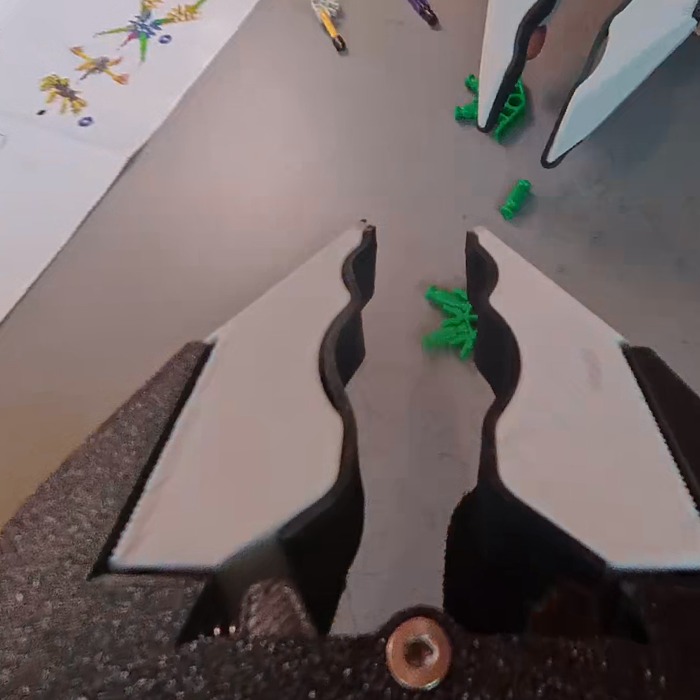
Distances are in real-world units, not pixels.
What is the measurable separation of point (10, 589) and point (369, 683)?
0.04 meters

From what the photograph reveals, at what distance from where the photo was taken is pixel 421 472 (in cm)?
19.6

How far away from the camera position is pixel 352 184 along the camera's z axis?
0.24 meters

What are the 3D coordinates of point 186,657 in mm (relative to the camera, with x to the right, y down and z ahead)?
(-14, 28, 58)

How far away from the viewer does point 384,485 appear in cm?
19.7

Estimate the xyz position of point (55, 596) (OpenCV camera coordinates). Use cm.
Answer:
(-3.0, 2.5, 6.8)

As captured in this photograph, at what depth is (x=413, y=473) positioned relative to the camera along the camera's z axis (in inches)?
7.74

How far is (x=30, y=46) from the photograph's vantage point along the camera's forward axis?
0.31 metres

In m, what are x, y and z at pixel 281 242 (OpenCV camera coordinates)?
(-0.026, -0.046, 0.241)

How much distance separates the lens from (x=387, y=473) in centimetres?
19.8

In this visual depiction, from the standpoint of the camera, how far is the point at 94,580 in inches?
2.73

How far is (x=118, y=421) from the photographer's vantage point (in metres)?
0.09

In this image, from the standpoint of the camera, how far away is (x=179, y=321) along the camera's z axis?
9.29 inches
